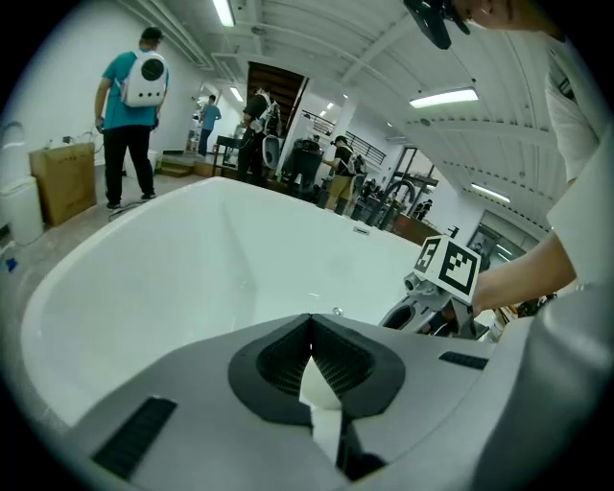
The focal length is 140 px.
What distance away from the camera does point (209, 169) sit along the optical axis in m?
2.42

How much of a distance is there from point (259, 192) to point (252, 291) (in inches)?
17.73

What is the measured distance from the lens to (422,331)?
13.4 cm

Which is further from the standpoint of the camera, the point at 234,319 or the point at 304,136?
the point at 304,136

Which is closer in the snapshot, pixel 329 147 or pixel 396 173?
pixel 329 147

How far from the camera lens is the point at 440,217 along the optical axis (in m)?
4.51

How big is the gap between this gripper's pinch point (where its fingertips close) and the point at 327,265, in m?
0.66

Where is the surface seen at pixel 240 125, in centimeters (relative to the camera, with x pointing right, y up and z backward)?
(-169.4, 300.6, -278.7)

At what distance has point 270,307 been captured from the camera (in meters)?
0.62

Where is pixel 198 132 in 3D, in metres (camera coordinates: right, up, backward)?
(-3.379, 3.465, -3.106)

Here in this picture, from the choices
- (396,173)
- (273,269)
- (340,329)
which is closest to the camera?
(340,329)

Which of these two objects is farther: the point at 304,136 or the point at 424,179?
the point at 424,179

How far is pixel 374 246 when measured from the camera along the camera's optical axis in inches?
31.28

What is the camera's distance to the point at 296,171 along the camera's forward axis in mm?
2088

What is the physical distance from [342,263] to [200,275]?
25.64 inches

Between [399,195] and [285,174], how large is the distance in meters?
7.05

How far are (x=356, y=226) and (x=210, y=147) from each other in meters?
5.57

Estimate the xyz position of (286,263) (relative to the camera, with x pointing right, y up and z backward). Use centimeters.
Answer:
(-10.9, -8.7, -70.5)

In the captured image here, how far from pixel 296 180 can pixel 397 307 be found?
2237 mm

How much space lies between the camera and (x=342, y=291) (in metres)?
0.85

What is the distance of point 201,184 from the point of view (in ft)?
1.30

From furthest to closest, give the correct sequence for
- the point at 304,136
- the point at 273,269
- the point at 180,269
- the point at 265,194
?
1. the point at 304,136
2. the point at 273,269
3. the point at 265,194
4. the point at 180,269

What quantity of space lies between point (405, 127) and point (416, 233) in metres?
3.10

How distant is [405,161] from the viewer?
6.93 meters

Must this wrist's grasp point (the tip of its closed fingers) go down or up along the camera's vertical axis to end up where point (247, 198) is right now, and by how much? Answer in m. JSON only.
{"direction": "up", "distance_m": 0.249}

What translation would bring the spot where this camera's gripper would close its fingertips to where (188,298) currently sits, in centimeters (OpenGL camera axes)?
(-32.6, -8.8, -19.7)

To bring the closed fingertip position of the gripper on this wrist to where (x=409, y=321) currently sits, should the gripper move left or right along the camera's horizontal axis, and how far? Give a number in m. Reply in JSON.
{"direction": "right", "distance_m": 0.124}
